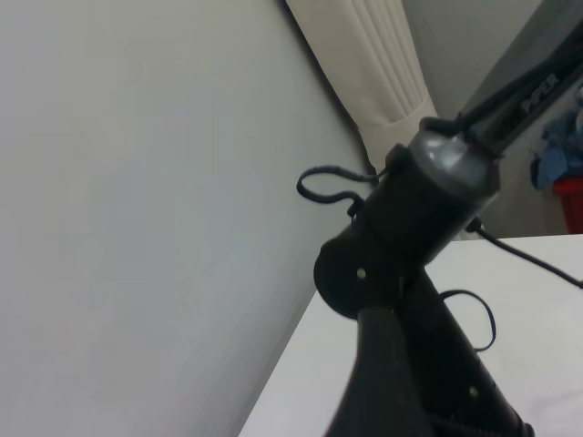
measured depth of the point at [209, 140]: 30.2 inches.
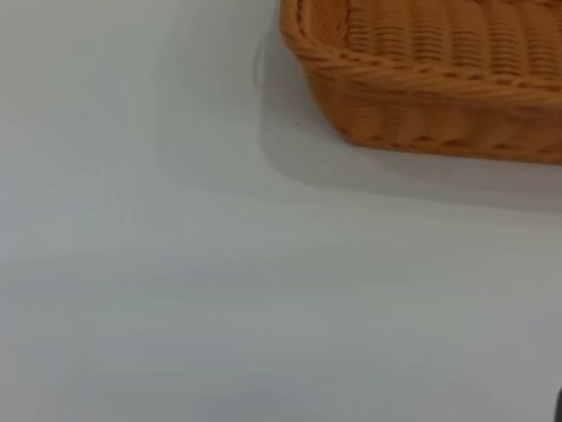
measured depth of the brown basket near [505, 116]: 17.3 inches.
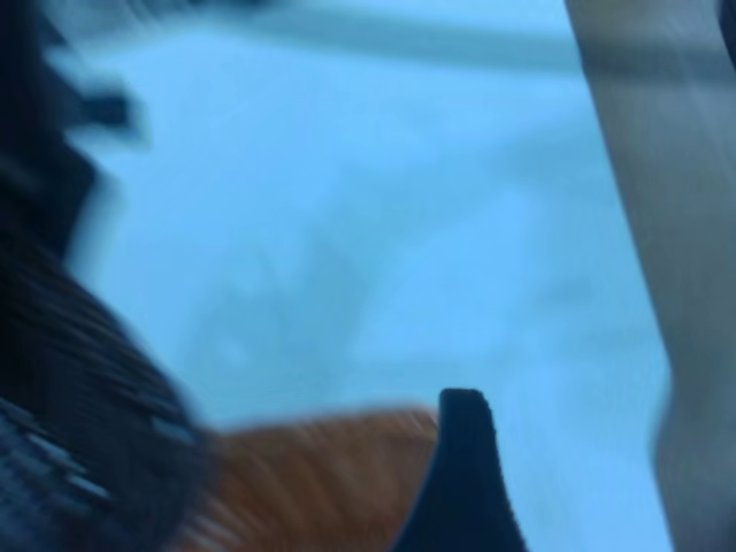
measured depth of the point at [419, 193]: 17.5 inches.
